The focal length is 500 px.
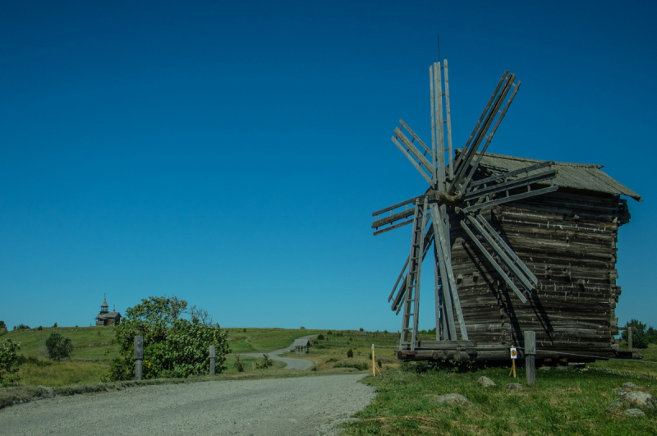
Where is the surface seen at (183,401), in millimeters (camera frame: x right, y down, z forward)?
(-3614, 4567, 12539)

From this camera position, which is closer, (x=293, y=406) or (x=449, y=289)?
(x=293, y=406)

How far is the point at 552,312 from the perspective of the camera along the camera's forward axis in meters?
20.4

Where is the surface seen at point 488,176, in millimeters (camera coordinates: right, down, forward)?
(6983, -1795, 21984)

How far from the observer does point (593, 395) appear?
36.0 ft

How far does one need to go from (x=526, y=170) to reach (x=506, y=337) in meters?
6.56

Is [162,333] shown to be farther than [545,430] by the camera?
Yes

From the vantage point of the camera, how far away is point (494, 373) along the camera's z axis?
58.1 ft

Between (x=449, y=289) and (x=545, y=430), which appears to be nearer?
(x=545, y=430)

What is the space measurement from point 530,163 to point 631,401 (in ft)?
55.6

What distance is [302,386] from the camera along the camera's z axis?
1689 centimetres

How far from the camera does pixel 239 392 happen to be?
567 inches

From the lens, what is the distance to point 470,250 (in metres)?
21.5

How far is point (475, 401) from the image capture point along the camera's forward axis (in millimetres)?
10812

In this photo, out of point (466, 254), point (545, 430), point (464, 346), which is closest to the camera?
point (545, 430)

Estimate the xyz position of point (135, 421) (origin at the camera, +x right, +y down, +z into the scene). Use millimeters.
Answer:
(-3687, 3883, 9586)

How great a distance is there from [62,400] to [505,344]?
50.2 feet

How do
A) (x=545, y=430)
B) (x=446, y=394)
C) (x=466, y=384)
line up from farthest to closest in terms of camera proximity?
(x=466, y=384), (x=446, y=394), (x=545, y=430)

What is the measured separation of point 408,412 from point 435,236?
472 inches

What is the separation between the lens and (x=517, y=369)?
18.8 metres

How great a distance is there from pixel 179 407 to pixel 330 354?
41252mm

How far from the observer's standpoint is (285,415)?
403 inches

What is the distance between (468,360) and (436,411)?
9.72m
